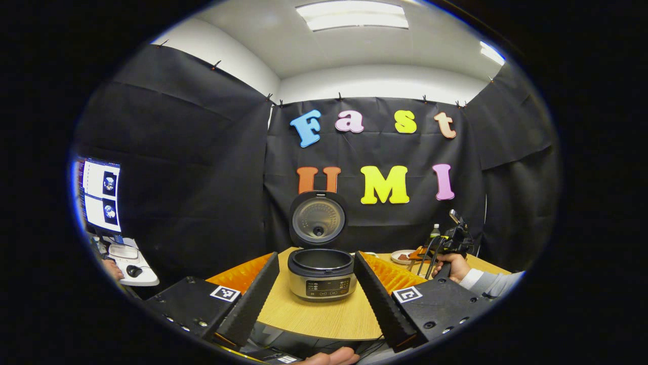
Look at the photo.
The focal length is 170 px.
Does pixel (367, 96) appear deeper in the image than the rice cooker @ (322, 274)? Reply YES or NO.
YES
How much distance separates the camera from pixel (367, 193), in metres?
1.068
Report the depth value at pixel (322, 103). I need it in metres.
1.201
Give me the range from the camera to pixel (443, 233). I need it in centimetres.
87.8
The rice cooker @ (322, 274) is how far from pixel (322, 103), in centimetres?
134.4
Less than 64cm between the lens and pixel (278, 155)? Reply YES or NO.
NO
